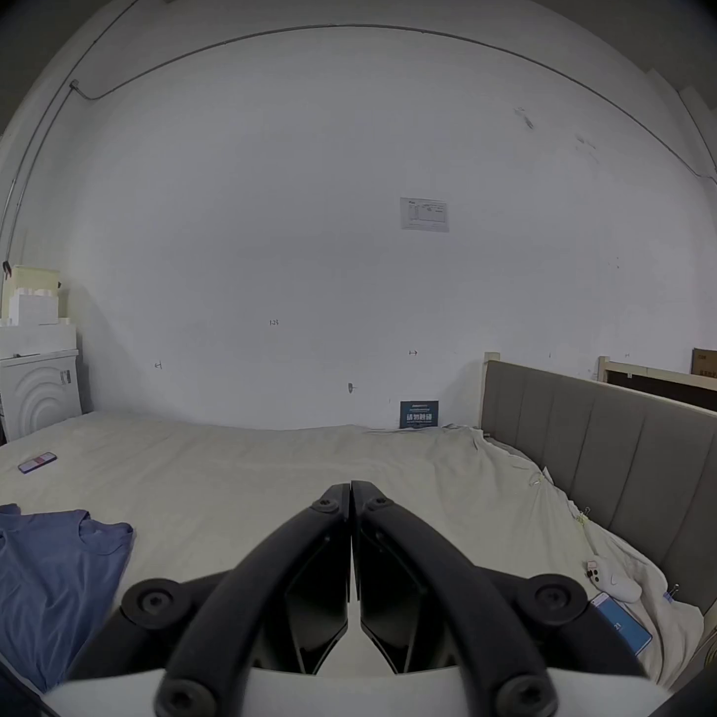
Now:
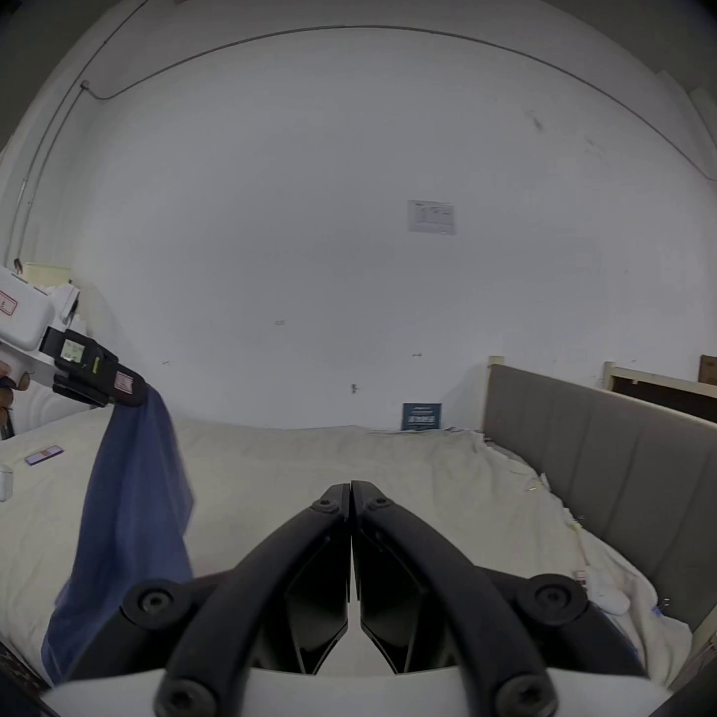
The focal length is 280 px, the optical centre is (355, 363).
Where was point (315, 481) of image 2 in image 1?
[316, 482]
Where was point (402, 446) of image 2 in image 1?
[401, 444]
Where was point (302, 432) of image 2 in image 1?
[298, 432]
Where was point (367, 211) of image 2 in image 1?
[360, 209]
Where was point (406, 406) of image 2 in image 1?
[403, 404]
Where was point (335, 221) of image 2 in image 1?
[329, 219]
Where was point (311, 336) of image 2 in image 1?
[306, 335]
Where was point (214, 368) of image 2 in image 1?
[208, 370]
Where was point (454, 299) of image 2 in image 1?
[449, 296]
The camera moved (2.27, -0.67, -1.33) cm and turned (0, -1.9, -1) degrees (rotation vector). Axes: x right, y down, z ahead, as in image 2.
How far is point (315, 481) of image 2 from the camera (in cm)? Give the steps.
Match in image 1: (316, 482)
Lens distortion: small
Corrected for the turn = (316, 482) rotated by (0, 1.9, 1) degrees = (323, 481)
Shift in x = 323 - 315 = 8 px, too small to triangulate
Depth by eye ~ 73.7 cm
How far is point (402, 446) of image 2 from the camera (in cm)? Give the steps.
Match in image 1: (401, 444)
Lens distortion: small
Corrected for the turn = (401, 444) rotated by (0, 1.9, 1) degrees = (409, 445)
Shift in x = 409 - 402 = 7 px, too small to triangulate
Depth by eye ~ 100.3 cm
